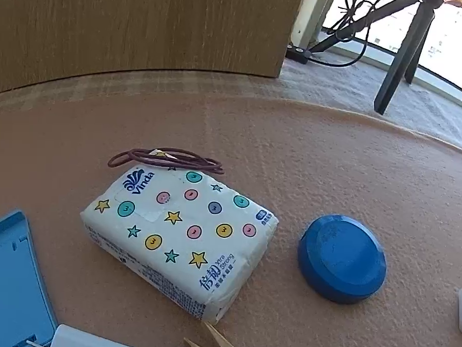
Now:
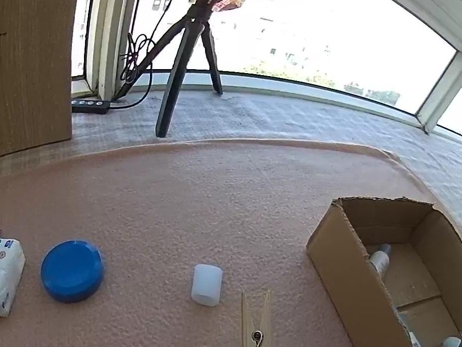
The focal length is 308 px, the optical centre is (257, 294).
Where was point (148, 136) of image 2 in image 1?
[367, 108]
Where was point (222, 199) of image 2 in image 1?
[457, 211]
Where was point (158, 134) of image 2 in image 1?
[377, 109]
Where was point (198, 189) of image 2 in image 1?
[437, 191]
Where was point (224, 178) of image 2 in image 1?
[451, 186]
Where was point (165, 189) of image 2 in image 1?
[409, 180]
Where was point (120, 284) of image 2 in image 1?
[395, 291]
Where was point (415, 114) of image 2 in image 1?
out of view
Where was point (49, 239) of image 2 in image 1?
[292, 200]
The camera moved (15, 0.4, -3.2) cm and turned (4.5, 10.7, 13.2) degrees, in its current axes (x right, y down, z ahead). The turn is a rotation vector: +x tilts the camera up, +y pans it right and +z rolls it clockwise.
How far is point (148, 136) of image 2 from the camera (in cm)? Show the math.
Same point in image 1: (367, 108)
Lens distortion: too large to triangulate
Depth ≈ 32.4 cm
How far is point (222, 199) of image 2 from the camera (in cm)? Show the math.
Same point in image 1: (457, 211)
Lens distortion: too large to triangulate
Depth ≈ 29.4 cm
